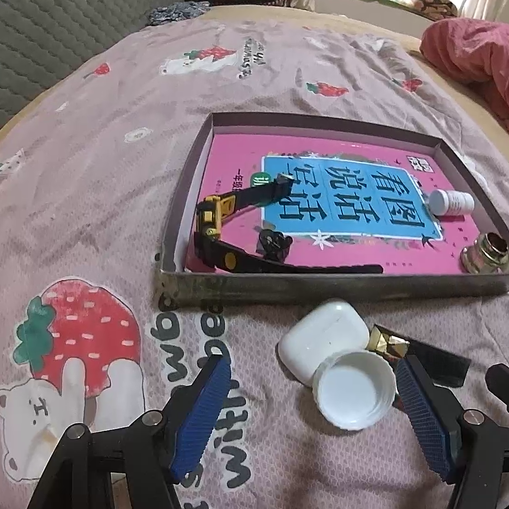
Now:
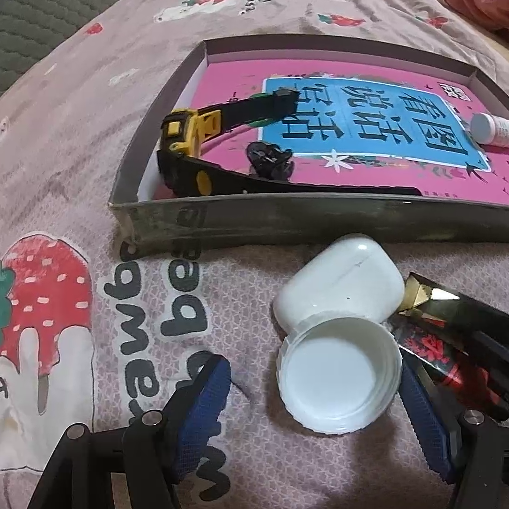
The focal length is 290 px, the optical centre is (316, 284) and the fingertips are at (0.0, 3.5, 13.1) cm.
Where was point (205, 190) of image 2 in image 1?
[230, 266]
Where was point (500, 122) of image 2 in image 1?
[453, 196]
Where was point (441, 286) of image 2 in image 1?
[397, 334]
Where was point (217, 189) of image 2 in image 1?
[241, 267]
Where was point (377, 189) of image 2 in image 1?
[350, 269]
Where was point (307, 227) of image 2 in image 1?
[301, 294]
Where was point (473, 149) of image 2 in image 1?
[430, 221]
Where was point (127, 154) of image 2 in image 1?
[166, 227]
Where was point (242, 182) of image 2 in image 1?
[258, 263]
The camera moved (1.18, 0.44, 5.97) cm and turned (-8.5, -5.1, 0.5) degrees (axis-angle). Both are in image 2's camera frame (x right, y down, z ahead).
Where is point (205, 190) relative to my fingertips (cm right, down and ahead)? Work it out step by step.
In image 1: (230, 266)
Lens distortion: too large to triangulate
Depth ≈ 12.0 cm
Right of the camera ≈ -5.0 cm
Down from the camera ≈ -4.2 cm
Offset = (right, down, depth) − fingertips = (-5.0, -4.2, 12.0) − (0.0, 3.5, 13.1) = (-5.0, -7.7, -1.1) cm
Between the fingers? no
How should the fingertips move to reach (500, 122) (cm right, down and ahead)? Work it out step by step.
In image 1: (453, 196)
Lens distortion: too large to triangulate
Depth ≈ 17.1 cm
Right of the camera ≈ 14.8 cm
Down from the camera ≈ -13.0 cm
Offset = (right, down, depth) − fingertips = (14.8, -13.0, 17.1) − (0.0, 3.5, 13.1) = (14.8, -16.5, 4.0) cm
Between the fingers? no
